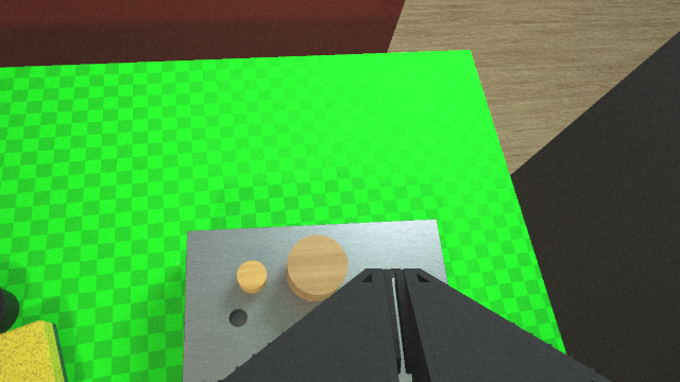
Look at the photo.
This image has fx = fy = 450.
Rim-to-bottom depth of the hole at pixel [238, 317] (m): 0.018
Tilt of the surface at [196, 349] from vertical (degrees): 90
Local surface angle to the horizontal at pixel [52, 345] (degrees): 89
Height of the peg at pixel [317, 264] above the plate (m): 0.028
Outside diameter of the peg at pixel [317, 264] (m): 0.043
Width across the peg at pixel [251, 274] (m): 0.021
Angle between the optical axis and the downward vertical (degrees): 24
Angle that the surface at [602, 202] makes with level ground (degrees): 90
